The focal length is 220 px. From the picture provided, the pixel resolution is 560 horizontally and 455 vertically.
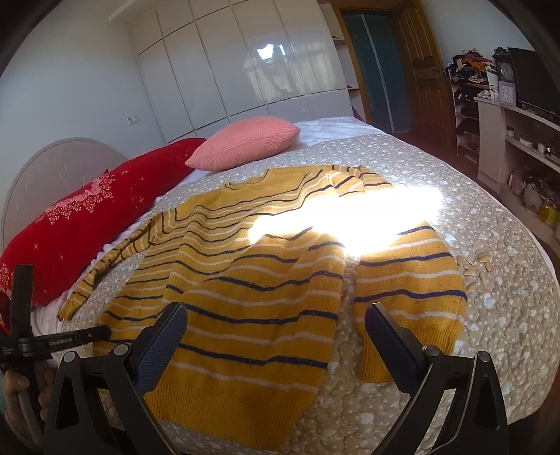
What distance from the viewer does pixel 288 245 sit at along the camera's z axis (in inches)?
10.27

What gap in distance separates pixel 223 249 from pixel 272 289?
121mm

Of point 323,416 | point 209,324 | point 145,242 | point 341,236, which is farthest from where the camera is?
point 145,242

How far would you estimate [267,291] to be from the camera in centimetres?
20.8

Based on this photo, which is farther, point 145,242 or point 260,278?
point 145,242

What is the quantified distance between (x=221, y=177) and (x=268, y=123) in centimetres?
24.6

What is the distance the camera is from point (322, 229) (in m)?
0.26

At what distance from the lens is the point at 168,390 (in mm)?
137

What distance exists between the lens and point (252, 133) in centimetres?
64.8

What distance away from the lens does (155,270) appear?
31.1cm

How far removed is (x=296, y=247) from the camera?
0.25 metres

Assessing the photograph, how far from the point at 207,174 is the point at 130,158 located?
1401 millimetres

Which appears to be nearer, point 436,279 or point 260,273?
point 436,279

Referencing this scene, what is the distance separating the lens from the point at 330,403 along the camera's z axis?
0.13 m

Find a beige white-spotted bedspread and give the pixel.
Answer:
[490,315]

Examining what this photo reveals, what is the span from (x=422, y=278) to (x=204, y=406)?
0.698ft

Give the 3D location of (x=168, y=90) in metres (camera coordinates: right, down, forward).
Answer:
(-1.196, -1.674, 1.740)

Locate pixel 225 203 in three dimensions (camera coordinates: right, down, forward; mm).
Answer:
(-109, -80, 449)

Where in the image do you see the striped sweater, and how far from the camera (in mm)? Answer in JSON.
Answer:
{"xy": [245, 280], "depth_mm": 219}
